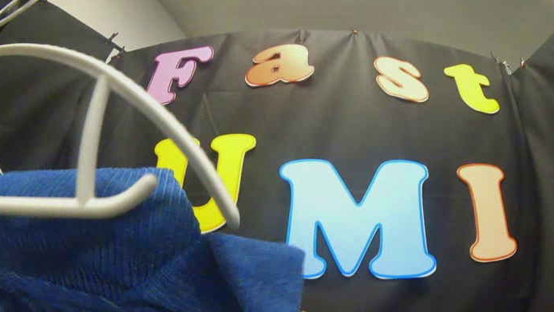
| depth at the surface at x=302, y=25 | 210.2 cm |
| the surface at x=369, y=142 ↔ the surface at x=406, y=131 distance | 11.3 cm |
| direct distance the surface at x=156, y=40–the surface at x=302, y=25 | 142.2 cm |
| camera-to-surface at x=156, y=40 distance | 216.2 cm |
